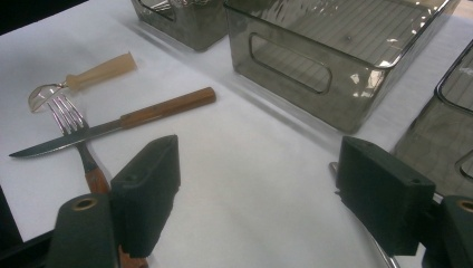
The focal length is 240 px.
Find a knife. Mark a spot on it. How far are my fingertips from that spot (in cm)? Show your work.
Where the fingertips would meet: pixel (255, 148), depth ≈ 11.2 cm
Knife: pixel (194, 99), depth ≈ 24.6 cm
Forward = object depth - fingertip depth = 24.6 - 11.2 = 13.4 cm
Right of the fingertips ≈ -5.1 cm
Down from the fingertips ≈ -4.1 cm
Straight-line distance = √(forward² + right² + down²) = √(13.4² + (-5.1)² + (-4.1)²) = 14.9 cm
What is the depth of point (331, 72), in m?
0.181
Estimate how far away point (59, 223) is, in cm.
5.5
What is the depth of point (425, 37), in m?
0.219
